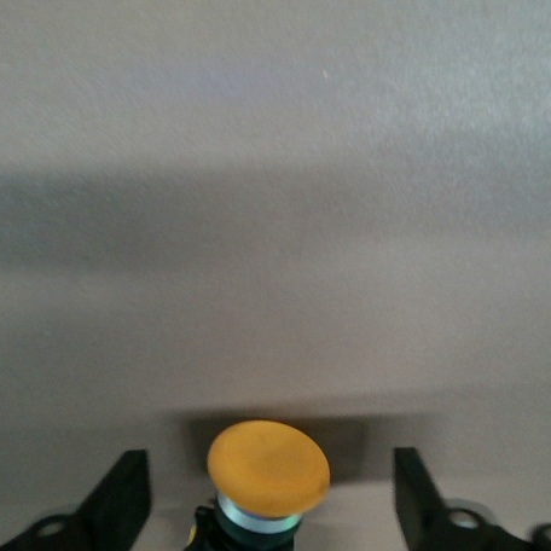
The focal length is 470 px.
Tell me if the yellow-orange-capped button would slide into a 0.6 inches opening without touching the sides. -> No
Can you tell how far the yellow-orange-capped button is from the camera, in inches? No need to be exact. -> Approx. 6 inches
